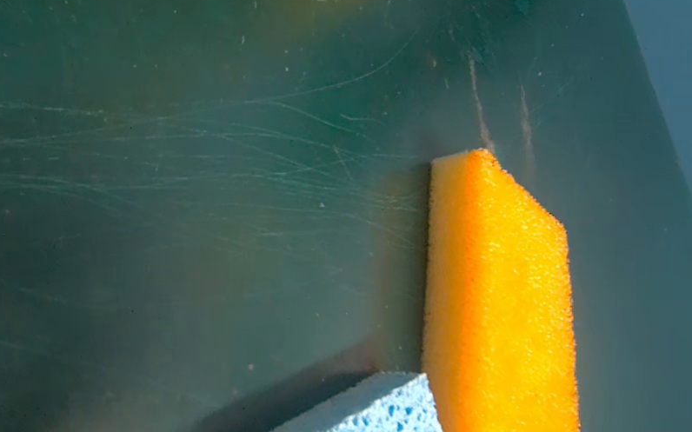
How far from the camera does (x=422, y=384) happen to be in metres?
0.191

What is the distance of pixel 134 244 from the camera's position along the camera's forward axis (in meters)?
0.134

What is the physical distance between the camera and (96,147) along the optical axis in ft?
0.424

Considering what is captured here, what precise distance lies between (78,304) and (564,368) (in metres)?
0.193

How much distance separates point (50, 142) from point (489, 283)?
0.517 feet

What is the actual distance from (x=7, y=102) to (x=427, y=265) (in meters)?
0.164

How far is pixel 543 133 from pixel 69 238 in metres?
0.285

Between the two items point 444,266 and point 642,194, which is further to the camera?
point 642,194

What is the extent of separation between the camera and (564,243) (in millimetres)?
281

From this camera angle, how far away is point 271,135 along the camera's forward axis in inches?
7.10

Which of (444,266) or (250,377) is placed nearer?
(250,377)

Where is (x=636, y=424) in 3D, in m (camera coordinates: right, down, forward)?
(0.138, 0.096, 0.370)

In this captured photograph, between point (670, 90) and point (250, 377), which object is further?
point (670, 90)

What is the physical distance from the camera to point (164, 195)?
0.144 m

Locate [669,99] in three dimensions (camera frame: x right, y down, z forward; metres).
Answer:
(0.250, -0.094, 0.580)

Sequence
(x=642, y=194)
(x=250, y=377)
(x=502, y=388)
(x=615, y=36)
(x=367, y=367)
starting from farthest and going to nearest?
(x=615, y=36) > (x=642, y=194) > (x=502, y=388) > (x=367, y=367) > (x=250, y=377)

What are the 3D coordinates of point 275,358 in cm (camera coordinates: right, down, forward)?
(-2.1, 3.7, 16.7)

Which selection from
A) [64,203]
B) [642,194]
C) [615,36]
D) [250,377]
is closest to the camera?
[64,203]

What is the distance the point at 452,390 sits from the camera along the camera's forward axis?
0.211 m

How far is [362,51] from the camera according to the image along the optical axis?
9.05 inches

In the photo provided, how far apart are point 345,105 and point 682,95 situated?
451 millimetres

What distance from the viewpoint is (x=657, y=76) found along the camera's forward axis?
57.8 centimetres

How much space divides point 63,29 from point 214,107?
0.049 metres
